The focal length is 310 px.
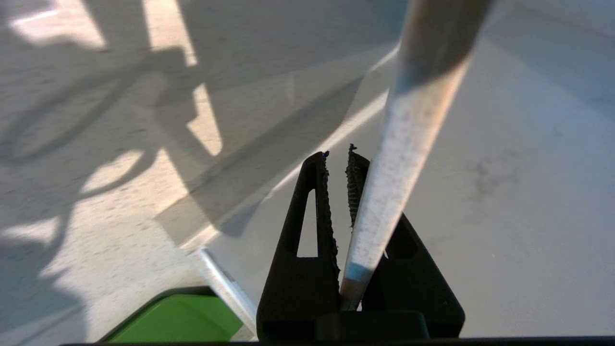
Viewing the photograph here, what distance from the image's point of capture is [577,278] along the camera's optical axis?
299mm

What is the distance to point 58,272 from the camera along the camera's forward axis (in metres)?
0.240

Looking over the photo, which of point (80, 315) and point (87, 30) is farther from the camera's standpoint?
point (80, 315)

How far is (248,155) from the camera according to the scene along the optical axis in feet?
1.024

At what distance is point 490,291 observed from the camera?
294 mm

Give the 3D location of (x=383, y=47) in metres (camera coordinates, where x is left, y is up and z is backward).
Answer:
(-0.086, 0.148, -0.359)

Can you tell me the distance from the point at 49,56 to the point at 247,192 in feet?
0.621

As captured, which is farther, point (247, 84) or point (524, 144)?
point (524, 144)

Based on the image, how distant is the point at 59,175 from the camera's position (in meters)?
0.193

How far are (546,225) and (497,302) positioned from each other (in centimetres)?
10.7

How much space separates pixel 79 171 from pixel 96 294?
15.0cm

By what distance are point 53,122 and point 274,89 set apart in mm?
161

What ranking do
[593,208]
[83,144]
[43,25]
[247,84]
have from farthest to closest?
[593,208] → [247,84] → [83,144] → [43,25]

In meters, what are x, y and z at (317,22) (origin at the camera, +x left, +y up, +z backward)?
(-0.007, 0.128, -0.260)

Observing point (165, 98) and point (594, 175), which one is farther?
point (594, 175)

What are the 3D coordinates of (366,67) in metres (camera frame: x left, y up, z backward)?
(-0.068, 0.125, -0.364)

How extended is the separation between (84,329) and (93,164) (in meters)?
0.209

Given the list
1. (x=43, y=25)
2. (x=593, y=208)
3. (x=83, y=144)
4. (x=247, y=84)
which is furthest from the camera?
(x=593, y=208)

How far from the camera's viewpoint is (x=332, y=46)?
0.292m

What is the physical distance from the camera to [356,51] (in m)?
0.326

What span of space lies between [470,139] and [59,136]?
40.3cm

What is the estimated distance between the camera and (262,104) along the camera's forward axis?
0.916 ft

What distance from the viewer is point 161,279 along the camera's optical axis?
348 mm
